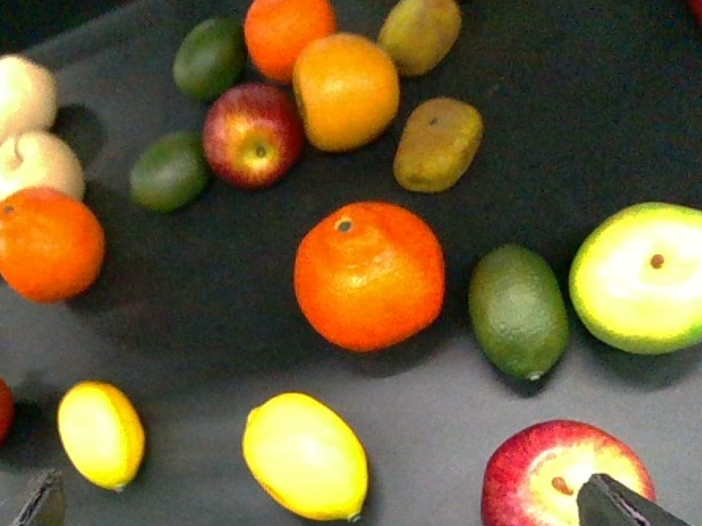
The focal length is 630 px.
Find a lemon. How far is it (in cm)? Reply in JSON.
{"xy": [305, 457], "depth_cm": 37.5}
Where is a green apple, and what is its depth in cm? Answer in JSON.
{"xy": [656, 277], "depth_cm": 32.1}
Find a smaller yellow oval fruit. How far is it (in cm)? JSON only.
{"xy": [101, 433], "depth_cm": 44.4}
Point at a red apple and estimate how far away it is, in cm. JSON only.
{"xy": [538, 469], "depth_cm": 31.4}
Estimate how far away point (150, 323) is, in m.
0.512
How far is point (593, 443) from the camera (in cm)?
31.7
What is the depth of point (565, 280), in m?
0.391
